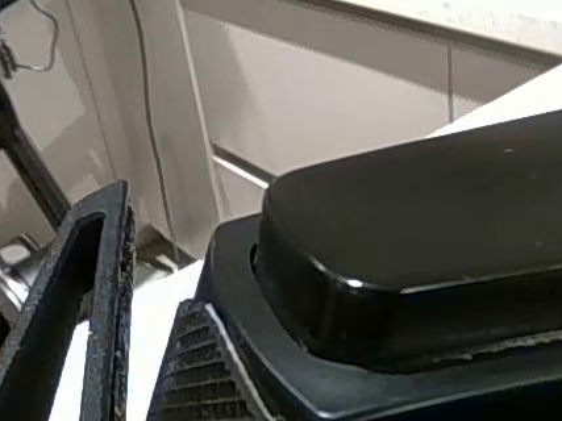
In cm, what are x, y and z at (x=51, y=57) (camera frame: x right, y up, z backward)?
(-47.0, 31.4, -173.5)

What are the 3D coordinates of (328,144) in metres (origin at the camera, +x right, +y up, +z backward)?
(0.065, 0.097, -1.299)

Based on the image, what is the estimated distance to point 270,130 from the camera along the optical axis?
4.652 ft

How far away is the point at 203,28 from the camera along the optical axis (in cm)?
143.2

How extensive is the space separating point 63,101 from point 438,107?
3.183ft

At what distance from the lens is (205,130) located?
5.205ft

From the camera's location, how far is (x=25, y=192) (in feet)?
4.971

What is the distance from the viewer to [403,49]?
1.072m

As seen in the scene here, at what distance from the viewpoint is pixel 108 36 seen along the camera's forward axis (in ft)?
5.564

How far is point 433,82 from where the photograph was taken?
1.056 meters

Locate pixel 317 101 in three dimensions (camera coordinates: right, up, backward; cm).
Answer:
(4.9, 15.5, -126.8)

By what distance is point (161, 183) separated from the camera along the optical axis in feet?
5.949

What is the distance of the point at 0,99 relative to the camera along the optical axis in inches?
52.39
